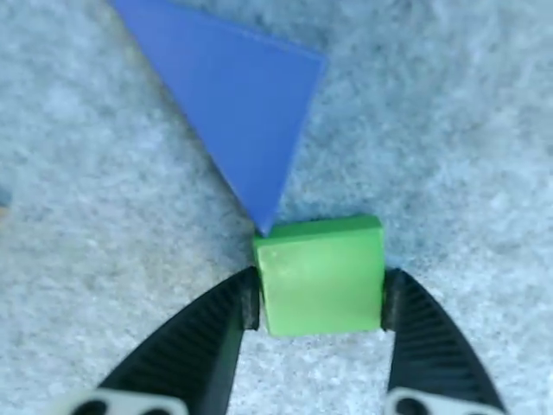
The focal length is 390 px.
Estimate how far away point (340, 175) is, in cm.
10.6
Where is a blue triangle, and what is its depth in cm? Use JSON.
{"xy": [234, 96], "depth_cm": 9.0}
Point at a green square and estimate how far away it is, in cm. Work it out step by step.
Location: (320, 272)
Opposite edges: (261, 282), (384, 271)
Span in pixels = √((384 − 261)² + (282 − 271)²) = 123 px
Real span ≈ 3.3 cm
Distance = focal length × real span / span in pixels = 390 × 3.3 / 123 = 10.5 cm
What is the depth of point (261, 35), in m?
0.09
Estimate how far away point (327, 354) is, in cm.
13.5
